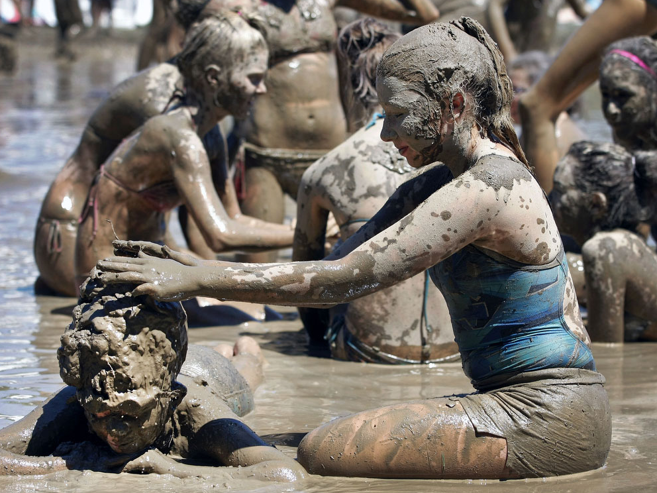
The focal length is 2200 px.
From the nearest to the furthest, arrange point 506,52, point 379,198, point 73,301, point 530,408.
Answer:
point 530,408 < point 379,198 < point 73,301 < point 506,52

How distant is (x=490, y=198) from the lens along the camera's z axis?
19.1ft

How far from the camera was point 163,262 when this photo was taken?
5737 mm

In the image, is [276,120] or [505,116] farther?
[276,120]

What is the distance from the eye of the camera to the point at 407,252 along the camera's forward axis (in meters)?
5.79

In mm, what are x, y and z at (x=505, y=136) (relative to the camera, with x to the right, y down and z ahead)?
(503, -312, 6267)

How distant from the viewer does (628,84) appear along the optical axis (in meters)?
10.4

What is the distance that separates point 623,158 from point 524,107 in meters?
2.50

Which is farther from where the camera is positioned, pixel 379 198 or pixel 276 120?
pixel 276 120

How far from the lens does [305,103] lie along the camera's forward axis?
12874mm

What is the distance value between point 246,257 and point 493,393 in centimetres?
635

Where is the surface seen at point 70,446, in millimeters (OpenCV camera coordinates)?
(-741, 576, 6323)

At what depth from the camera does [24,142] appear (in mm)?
22102

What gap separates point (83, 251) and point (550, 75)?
3.20 meters

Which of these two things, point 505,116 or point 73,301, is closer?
point 505,116

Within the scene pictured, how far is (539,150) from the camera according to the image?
12.4 metres

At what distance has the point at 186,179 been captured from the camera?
9.37 m

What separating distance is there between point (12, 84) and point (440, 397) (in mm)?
27473

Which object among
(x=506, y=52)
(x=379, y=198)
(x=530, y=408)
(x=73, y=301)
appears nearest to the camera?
(x=530, y=408)

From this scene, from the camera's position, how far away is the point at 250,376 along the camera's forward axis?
26.9 feet

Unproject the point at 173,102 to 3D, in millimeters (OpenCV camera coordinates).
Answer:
(-715, -663, 10131)

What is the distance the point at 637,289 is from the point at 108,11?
116 ft

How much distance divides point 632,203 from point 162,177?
82.5 inches
